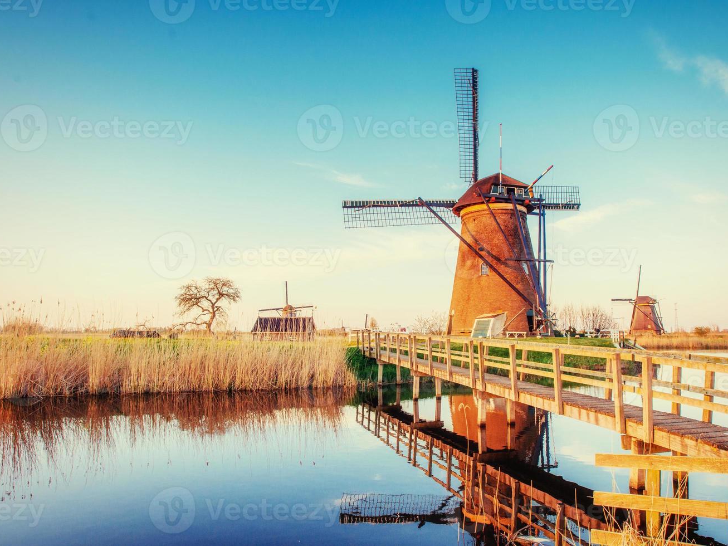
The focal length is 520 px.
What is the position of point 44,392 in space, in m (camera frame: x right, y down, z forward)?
(-8.28, 3.11, 13.63)

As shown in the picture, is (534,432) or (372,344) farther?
(372,344)

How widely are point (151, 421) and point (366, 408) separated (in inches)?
214

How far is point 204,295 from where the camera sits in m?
40.2

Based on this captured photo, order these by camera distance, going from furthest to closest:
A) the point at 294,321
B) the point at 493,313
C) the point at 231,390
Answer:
the point at 294,321, the point at 493,313, the point at 231,390

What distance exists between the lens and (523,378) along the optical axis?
17785 mm

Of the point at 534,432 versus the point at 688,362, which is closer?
the point at 688,362

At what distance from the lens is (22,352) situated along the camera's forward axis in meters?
13.2

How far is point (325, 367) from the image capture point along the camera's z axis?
16077 mm

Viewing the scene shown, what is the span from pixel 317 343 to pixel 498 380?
25.6ft

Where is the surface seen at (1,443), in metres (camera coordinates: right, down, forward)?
(-6.51, 3.06, 9.45)

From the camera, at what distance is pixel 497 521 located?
20.3 feet

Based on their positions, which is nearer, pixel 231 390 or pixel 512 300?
pixel 231 390

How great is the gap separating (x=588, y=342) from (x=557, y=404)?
15.0 m

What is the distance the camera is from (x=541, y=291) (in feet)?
63.8

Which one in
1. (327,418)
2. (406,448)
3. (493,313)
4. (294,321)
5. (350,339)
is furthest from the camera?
(294,321)

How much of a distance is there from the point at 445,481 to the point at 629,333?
36.5 m

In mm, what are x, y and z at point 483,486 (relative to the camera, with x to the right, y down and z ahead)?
(1729, 3094, 7454)

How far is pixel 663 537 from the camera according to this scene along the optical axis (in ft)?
11.3

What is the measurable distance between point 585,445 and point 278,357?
9229mm

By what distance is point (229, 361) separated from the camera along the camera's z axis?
15169mm

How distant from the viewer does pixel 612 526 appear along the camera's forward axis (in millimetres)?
4881

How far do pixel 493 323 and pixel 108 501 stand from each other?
545 inches
